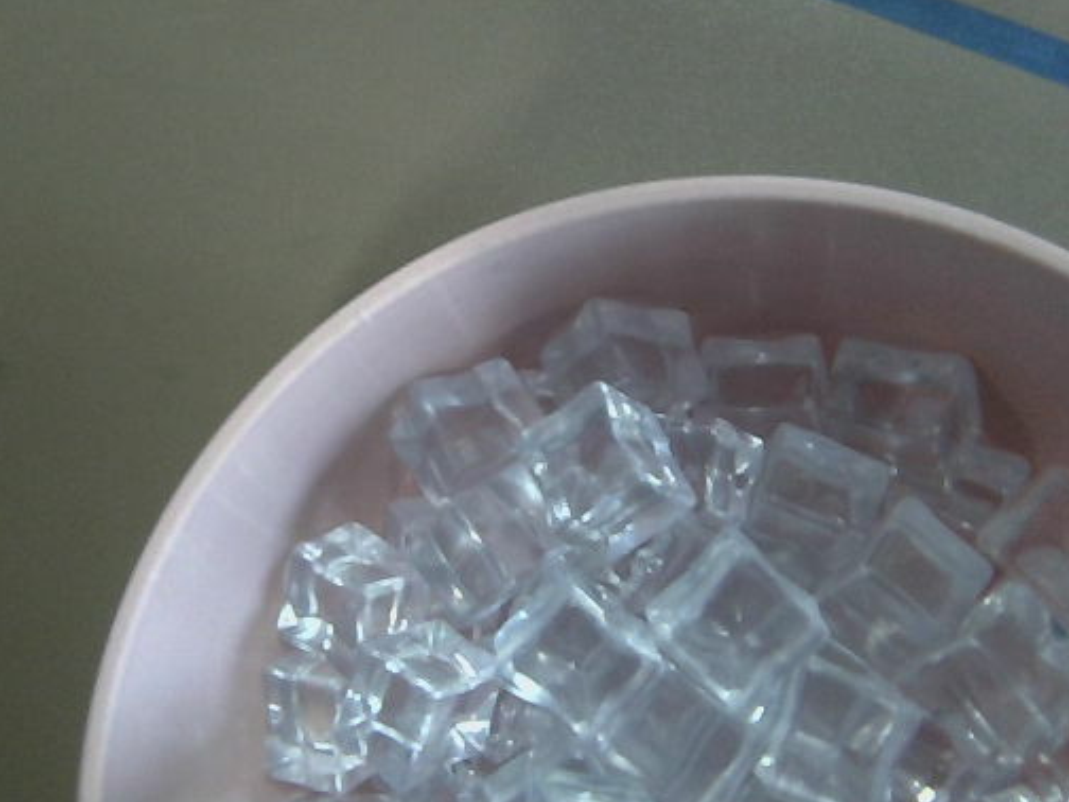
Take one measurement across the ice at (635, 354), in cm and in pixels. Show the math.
Physical span ≈ 3.1 cm
Edge pixels: (547, 343), (698, 363)
Span in pixels = sqrt((698 - 547)^2 + (363 - 343)^2) = 152 px
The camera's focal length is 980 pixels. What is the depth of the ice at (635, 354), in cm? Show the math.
Distance from the camera = focal length * physical span / span in pixels = 980 * 3.1 / 152 = 20.0 cm
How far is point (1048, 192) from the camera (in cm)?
23.7
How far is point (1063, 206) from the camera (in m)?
0.237
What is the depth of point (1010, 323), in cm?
16.1
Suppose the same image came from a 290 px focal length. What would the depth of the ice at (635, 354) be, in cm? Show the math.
Distance from the camera = focal length * physical span / span in pixels = 290 * 3.1 / 152 = 5.9 cm
